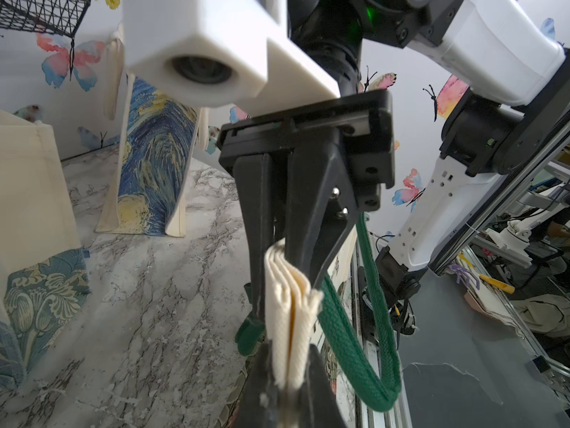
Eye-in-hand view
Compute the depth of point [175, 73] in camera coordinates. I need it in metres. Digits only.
0.060
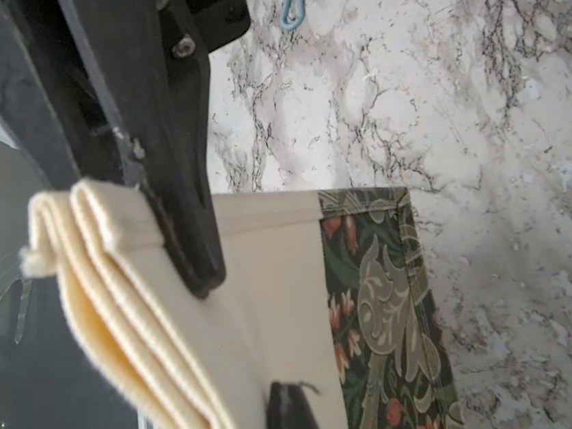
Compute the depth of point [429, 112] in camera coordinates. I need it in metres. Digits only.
0.377
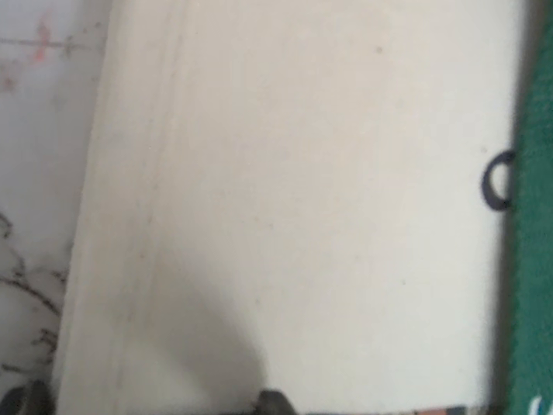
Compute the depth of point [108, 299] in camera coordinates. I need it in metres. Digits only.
0.092
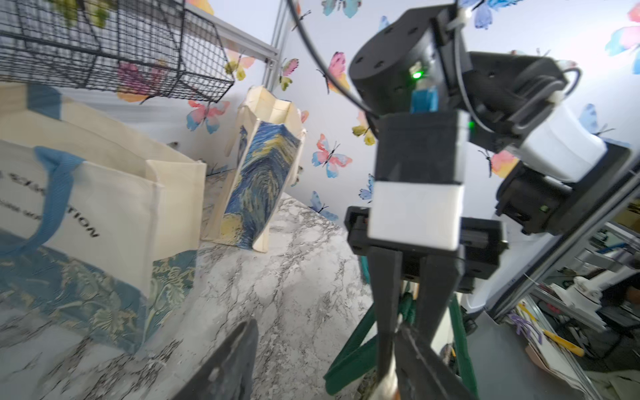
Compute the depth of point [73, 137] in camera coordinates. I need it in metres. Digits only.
0.315
